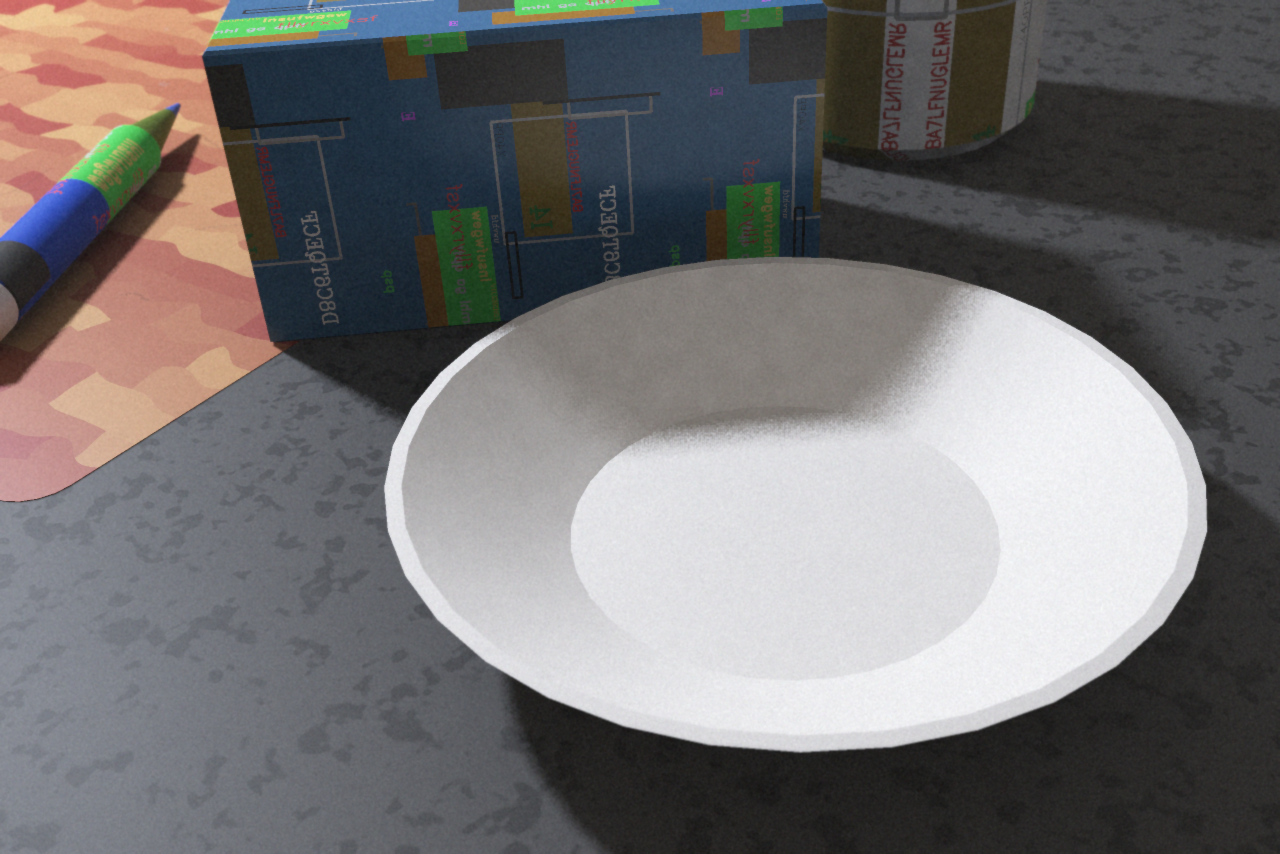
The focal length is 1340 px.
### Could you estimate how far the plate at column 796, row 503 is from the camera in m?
about 0.258 m

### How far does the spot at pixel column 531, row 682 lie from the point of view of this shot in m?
about 0.196 m

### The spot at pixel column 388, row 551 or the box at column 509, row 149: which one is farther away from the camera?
the box at column 509, row 149

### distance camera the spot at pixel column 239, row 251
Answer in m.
about 0.366 m

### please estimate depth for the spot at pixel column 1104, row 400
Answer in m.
about 0.255 m

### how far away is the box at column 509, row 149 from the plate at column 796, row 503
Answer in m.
about 0.107 m

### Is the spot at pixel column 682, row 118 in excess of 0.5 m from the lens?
no

